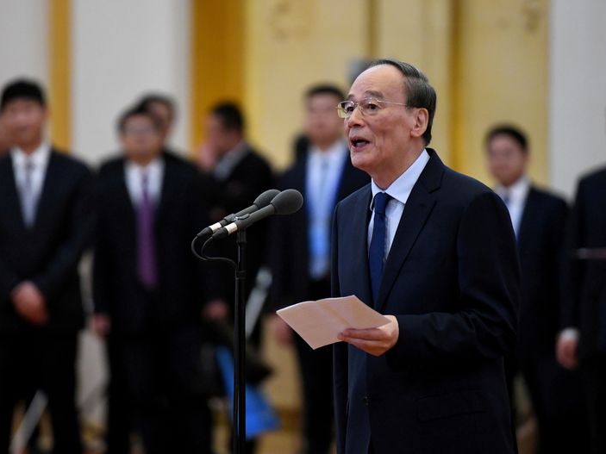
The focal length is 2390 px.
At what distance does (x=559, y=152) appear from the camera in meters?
13.4

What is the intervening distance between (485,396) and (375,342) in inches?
20.9

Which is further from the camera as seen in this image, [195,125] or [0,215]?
[195,125]

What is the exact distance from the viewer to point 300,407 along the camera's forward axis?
15508mm

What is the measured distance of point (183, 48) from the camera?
1666cm

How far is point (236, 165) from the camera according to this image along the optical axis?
1526 centimetres

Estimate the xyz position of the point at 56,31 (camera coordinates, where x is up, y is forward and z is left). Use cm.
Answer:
(139, 1698, 175)

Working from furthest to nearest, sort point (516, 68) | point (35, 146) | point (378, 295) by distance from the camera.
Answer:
point (516, 68), point (35, 146), point (378, 295)

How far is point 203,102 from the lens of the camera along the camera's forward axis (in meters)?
17.2

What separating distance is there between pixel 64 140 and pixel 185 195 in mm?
4191

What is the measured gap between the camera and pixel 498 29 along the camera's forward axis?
15.5 m

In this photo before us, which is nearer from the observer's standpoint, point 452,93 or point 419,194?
point 419,194

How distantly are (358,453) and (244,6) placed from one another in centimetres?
1122

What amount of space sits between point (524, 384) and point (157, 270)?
8.39 ft

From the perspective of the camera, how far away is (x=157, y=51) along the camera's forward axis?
1644cm

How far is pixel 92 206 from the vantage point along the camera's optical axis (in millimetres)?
12750

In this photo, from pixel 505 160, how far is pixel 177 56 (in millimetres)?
4459

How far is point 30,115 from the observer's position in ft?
41.6

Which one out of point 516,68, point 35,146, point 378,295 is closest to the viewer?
point 378,295

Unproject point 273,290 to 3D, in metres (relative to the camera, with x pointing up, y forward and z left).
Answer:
(-0.34, 12.65, 0.15)

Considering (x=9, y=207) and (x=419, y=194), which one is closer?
(x=419, y=194)

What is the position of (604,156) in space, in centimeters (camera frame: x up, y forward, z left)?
(39, 1320, -166)

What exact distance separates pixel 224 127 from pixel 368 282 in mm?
9176
